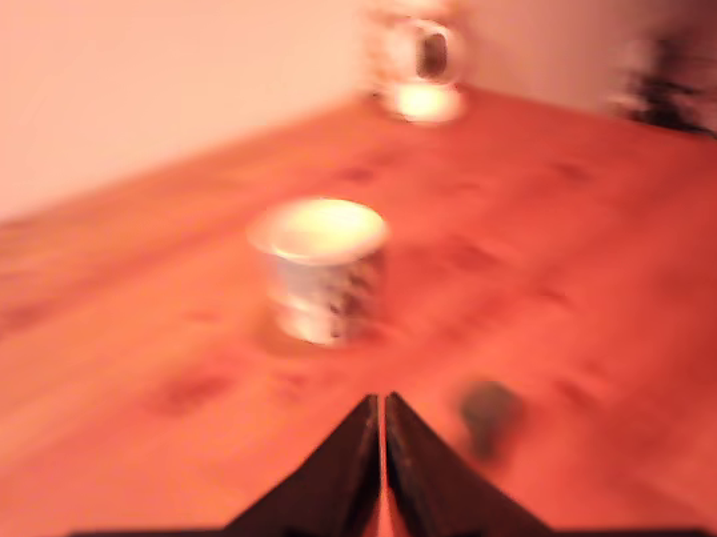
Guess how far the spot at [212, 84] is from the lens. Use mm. 754 millimetres
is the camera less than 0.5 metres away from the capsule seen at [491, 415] Yes
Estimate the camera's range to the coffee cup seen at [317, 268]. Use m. 0.402 metres
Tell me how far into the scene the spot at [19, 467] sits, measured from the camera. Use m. 0.368 metres
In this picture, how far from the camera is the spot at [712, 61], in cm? 160.2 centimetres
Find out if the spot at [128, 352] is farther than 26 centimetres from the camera Yes
